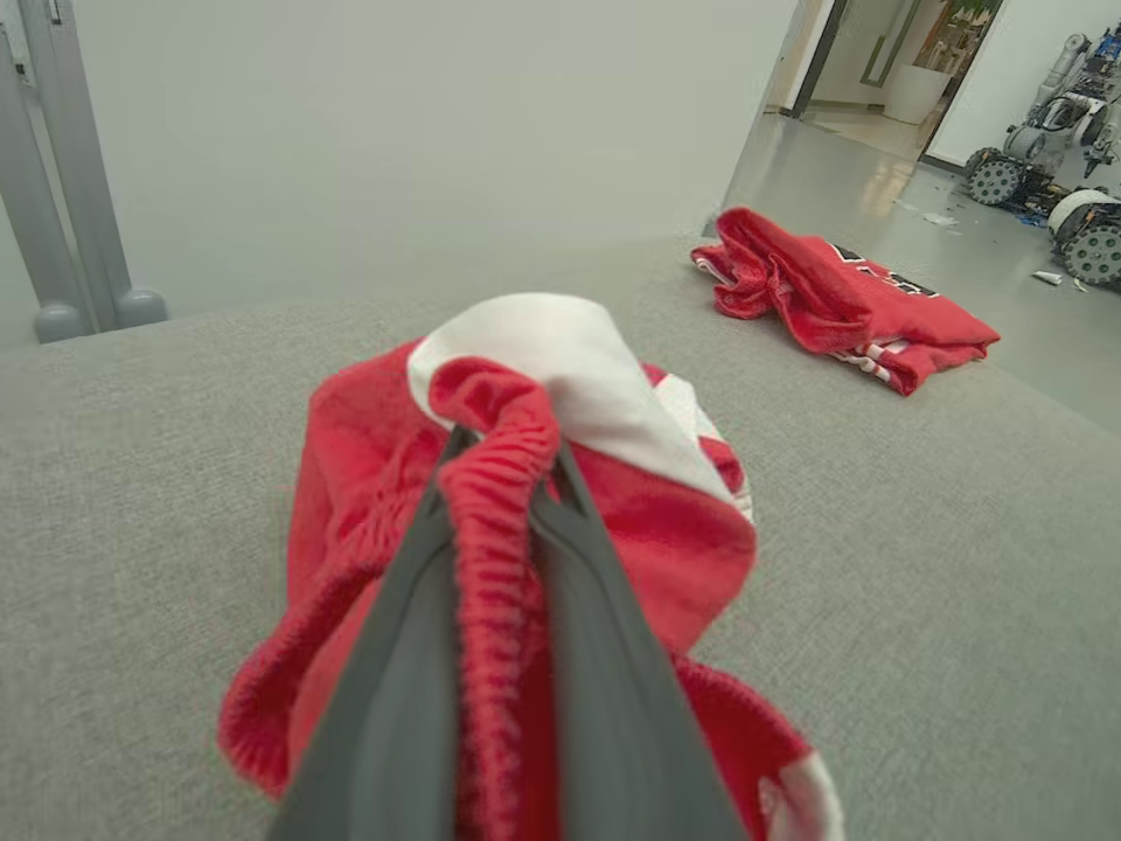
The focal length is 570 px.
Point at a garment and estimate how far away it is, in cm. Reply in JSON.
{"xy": [864, 317], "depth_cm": 34.8}
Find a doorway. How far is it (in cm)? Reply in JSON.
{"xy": [890, 56], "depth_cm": 391.6}
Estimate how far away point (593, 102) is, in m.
0.743
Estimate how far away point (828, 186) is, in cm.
271.7
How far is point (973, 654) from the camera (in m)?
0.207
